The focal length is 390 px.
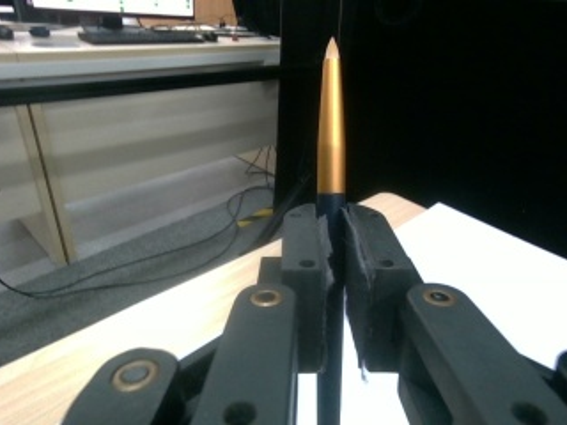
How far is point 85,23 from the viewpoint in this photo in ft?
4.843

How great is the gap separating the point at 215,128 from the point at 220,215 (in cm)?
42.1

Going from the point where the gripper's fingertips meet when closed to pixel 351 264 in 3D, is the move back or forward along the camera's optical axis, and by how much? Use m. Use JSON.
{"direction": "back", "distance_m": 0.028}

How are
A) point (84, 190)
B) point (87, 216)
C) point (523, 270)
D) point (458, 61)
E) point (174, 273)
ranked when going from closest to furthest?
point (523, 270) → point (458, 61) → point (84, 190) → point (174, 273) → point (87, 216)

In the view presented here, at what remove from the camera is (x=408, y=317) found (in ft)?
0.224

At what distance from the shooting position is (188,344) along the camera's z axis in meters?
0.379

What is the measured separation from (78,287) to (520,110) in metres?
1.496

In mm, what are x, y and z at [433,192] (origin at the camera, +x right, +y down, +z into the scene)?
(500, -68, 1268)

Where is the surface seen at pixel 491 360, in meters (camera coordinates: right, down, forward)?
(0.029, 0.021, 0.053)

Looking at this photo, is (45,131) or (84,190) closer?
(45,131)

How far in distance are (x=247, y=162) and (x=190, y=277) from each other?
93.7cm

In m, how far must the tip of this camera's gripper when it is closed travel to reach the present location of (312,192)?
1.531

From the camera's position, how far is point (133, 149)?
1.440 meters

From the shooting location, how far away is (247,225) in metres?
1.802

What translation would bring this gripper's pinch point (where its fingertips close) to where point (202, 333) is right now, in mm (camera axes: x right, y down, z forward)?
(-95, 116, 280)

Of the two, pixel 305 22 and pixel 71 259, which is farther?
pixel 71 259

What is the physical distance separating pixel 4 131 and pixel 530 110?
4.766 feet

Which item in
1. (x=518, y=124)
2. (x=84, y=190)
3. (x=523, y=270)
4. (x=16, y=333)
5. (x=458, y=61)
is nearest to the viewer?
(x=523, y=270)

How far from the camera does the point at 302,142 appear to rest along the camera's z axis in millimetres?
1472

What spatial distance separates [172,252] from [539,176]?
1.304 m

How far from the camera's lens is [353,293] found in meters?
0.086

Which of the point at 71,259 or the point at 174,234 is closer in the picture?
the point at 71,259

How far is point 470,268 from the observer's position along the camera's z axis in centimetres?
49.0

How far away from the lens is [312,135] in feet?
4.840

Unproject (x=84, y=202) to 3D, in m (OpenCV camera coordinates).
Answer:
(-0.797, -0.039, 1.557)

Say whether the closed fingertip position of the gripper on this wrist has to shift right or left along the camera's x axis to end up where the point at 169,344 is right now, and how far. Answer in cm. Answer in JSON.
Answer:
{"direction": "left", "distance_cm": 12.4}

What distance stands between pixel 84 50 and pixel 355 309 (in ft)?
4.360
